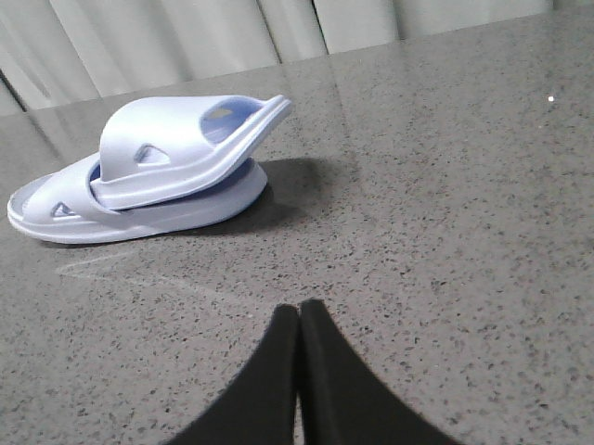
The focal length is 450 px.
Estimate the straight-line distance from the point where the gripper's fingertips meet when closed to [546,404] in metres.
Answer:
0.117

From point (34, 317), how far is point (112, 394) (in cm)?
12.3

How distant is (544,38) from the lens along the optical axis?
0.442 metres

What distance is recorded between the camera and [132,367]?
0.849ft

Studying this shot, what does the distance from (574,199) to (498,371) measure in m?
0.122

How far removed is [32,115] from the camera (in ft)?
2.905

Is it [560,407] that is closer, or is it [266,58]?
[560,407]

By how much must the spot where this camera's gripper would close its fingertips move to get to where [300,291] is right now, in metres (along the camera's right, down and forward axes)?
(-0.001, 0.014, 0.148)

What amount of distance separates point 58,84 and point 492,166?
0.808m

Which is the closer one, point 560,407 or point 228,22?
point 560,407

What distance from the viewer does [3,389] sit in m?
0.277

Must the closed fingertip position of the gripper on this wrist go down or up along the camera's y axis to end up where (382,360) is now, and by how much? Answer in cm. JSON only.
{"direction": "down", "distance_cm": 3.7}

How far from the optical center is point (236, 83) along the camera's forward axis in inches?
25.21

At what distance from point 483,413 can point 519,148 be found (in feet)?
0.641

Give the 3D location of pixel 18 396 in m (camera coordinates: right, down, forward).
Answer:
(-0.166, 0.108, 0.268)

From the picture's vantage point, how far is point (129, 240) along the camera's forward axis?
378mm

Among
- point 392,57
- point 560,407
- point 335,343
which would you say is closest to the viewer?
point 335,343

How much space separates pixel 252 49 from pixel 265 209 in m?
0.388

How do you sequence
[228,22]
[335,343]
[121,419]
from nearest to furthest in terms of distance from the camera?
[335,343]
[121,419]
[228,22]

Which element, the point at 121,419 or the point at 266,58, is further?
the point at 266,58

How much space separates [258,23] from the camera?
630mm

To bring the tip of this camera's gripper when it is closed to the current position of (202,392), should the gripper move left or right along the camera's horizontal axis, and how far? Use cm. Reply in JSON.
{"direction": "left", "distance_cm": 5.0}

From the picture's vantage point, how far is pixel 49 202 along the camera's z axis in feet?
1.255

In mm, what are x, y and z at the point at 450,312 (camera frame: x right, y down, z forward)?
(73, 49, 222)

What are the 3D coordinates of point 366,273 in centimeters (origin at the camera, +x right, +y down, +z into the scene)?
(3.8, 3.5, 26.1)

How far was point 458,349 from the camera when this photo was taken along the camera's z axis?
205 millimetres

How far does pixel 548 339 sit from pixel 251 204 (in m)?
0.230
